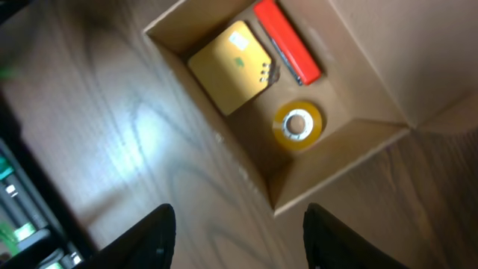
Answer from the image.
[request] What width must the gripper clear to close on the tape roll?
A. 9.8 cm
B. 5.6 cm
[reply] B
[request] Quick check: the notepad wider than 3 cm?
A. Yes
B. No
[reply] A
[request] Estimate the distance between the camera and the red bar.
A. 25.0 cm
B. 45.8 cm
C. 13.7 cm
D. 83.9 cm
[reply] A
